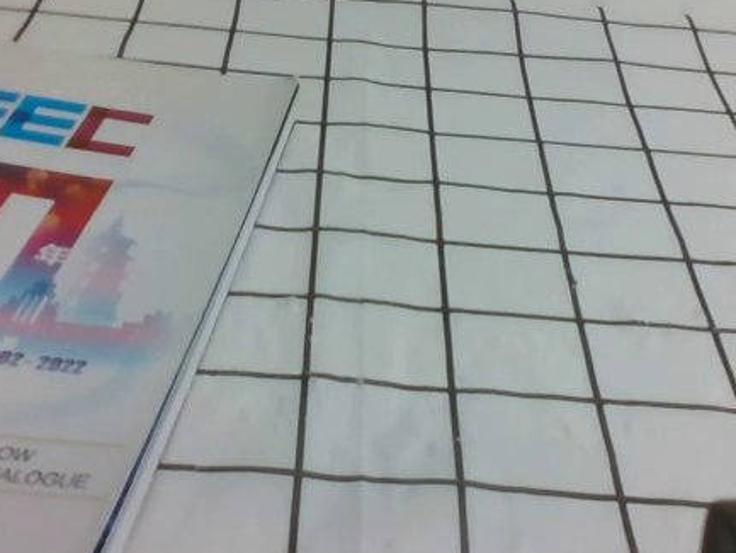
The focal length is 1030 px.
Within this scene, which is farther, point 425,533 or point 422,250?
point 422,250

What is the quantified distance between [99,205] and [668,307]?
0.210 m

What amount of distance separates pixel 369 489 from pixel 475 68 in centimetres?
26.2

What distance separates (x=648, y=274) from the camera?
0.389 m

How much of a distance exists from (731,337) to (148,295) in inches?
8.01

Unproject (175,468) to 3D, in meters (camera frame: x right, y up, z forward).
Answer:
(-0.055, -0.055, 0.295)

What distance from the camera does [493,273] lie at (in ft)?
1.247

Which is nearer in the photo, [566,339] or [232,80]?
[566,339]

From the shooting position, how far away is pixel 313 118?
447mm

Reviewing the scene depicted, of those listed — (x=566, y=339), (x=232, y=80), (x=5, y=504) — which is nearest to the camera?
(x=5, y=504)

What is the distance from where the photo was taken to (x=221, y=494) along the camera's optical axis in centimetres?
29.0

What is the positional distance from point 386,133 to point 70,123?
130 mm

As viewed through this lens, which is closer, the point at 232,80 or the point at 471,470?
the point at 471,470

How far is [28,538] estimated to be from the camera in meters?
0.259

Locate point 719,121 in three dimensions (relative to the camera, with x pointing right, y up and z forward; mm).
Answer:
(163, 72, 484)

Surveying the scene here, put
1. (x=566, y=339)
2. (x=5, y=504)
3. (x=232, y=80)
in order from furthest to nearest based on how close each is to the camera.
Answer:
(x=232, y=80)
(x=566, y=339)
(x=5, y=504)

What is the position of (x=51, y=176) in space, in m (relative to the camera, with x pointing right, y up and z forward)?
(-0.117, 0.037, 0.383)

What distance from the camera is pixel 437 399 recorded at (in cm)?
32.8

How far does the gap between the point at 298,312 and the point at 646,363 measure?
120 mm

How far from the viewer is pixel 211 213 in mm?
378

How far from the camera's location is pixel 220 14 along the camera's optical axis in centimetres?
51.1

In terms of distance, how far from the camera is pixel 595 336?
0.360 metres

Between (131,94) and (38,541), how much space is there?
0.747 feet
